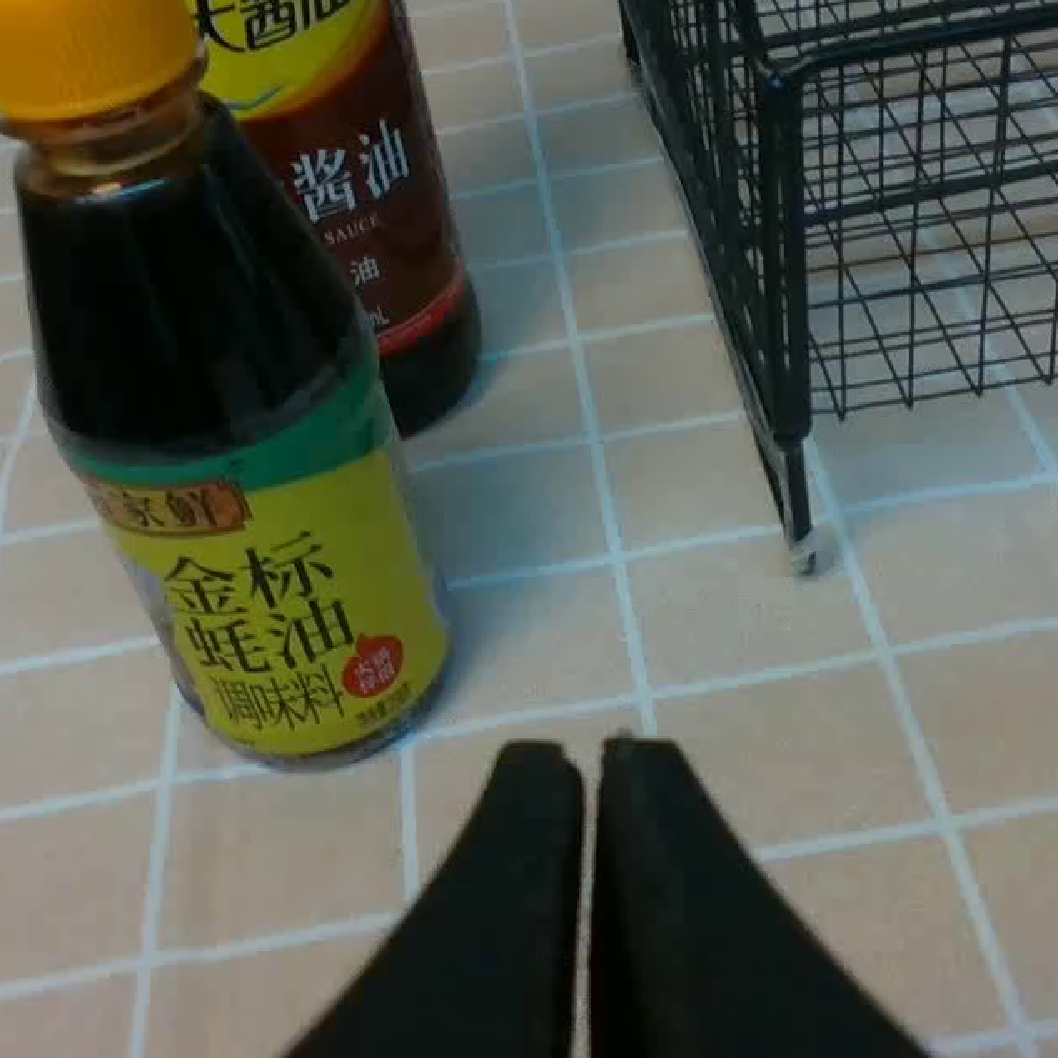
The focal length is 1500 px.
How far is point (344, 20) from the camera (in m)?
0.296
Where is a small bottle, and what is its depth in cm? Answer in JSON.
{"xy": [217, 409], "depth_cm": 23.4}
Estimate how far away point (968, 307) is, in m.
0.379
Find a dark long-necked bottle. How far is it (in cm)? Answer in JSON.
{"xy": [359, 172], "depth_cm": 31.5}
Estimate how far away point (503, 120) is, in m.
0.479
